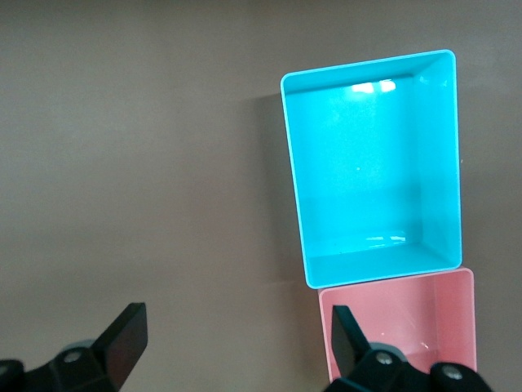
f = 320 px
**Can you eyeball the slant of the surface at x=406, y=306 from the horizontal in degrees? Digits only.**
0

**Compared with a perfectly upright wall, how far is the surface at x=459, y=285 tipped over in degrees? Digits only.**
8

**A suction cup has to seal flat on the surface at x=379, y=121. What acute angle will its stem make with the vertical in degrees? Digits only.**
0

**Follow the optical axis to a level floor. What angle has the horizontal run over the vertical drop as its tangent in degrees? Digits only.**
9

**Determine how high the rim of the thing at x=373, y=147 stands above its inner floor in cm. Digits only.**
9.8

